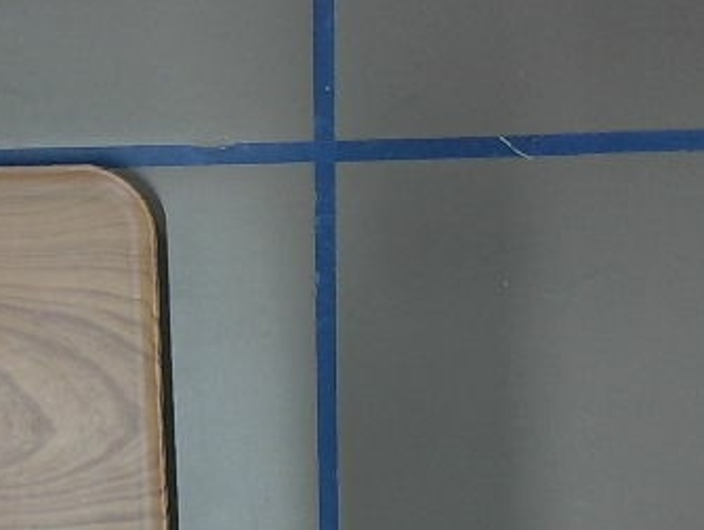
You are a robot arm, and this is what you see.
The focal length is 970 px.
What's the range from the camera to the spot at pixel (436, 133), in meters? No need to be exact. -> Around 0.48 m
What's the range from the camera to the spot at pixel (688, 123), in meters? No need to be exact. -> Around 0.49 m
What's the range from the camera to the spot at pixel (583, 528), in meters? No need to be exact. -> Around 0.51 m
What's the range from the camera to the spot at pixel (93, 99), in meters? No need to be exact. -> Around 0.46 m
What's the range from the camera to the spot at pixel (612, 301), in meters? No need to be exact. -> Around 0.50 m
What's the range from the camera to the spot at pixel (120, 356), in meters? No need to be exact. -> Around 0.48 m
